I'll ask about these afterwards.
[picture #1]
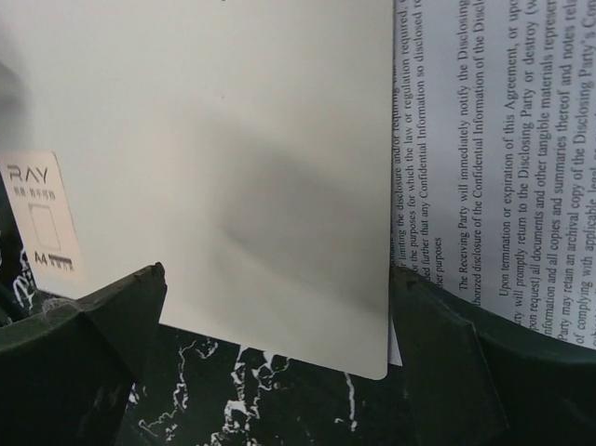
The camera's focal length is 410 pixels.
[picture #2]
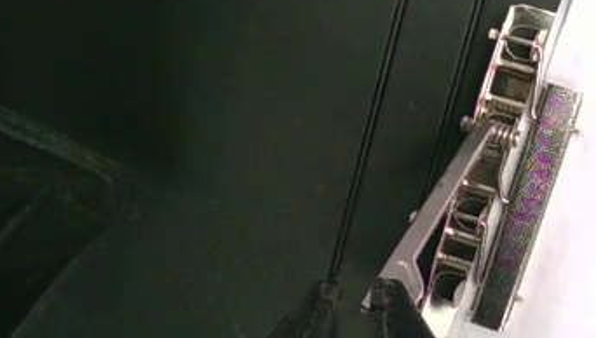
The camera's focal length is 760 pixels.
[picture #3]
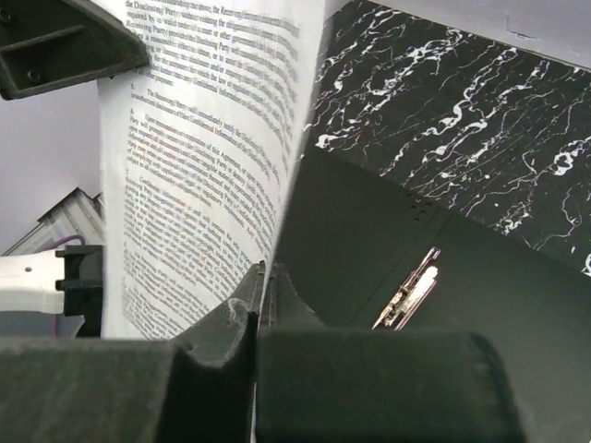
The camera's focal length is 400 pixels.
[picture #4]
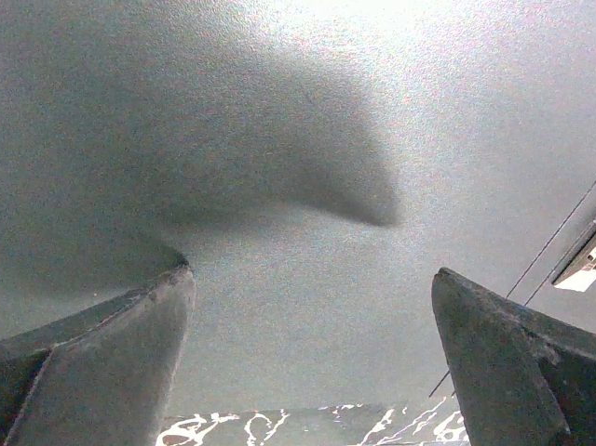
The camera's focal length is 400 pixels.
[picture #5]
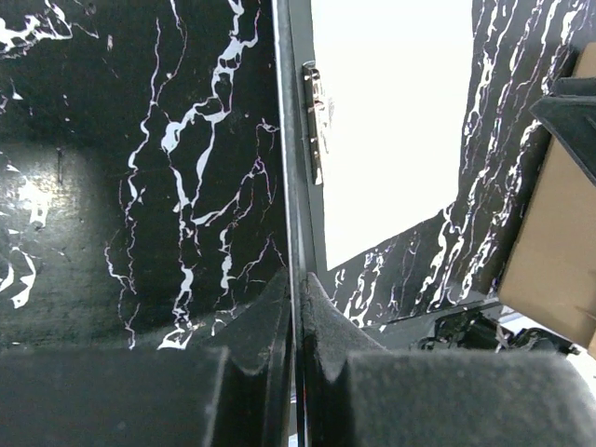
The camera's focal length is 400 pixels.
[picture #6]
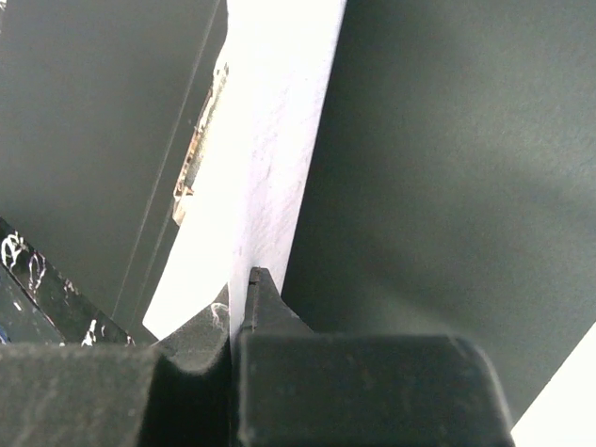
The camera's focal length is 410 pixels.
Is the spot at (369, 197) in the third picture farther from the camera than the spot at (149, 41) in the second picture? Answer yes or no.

yes

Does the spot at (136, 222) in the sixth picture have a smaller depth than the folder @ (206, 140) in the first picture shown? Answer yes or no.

no

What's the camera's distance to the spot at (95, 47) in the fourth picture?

about 103 mm

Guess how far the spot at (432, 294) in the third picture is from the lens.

about 495 mm

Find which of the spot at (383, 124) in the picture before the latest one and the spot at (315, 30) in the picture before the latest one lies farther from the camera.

the spot at (383, 124) in the picture before the latest one

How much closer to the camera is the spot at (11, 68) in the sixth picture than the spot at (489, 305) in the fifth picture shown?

311 mm

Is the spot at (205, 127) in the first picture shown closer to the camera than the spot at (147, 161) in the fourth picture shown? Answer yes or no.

no

